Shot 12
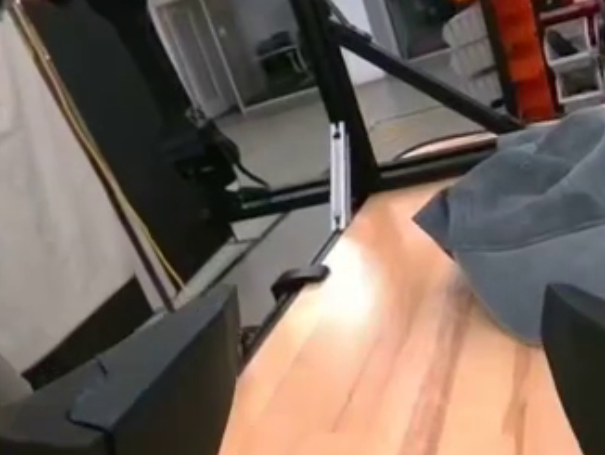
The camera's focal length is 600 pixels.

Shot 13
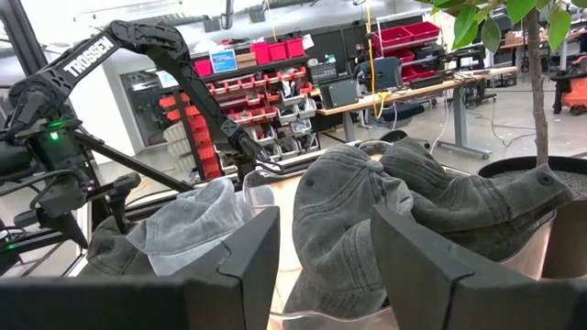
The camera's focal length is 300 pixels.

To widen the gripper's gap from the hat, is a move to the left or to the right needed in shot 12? left
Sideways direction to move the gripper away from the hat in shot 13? right
